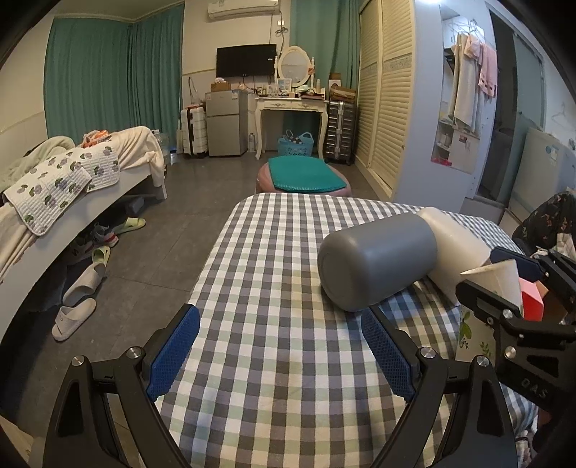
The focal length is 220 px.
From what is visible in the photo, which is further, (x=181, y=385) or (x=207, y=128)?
(x=207, y=128)

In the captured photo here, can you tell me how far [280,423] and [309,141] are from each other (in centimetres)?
212.8

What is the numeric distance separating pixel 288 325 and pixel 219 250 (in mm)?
124

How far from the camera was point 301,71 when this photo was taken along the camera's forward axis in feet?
6.431

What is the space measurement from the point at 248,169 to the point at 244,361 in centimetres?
211.4

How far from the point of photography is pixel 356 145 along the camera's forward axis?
7.361 ft

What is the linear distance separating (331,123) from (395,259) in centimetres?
232.8

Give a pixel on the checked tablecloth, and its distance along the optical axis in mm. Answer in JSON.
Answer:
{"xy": [273, 288], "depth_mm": 206}

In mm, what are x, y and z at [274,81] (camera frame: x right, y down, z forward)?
(-71, -1979, 2106)

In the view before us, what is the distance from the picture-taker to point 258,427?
106 millimetres

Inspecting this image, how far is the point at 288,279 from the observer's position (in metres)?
0.216

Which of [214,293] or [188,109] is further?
[188,109]

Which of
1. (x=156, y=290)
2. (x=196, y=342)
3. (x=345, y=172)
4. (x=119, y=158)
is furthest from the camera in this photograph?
(x=345, y=172)

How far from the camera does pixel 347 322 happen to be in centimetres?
17.3

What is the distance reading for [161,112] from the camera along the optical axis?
2472 mm

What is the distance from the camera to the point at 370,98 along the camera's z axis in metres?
1.673

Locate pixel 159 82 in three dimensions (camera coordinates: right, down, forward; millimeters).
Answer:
(-1752, -2391, 2187)

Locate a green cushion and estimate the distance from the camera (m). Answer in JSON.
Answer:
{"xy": [306, 176], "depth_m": 0.567}

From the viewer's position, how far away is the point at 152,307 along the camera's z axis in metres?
0.765

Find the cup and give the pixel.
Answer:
[500, 277]
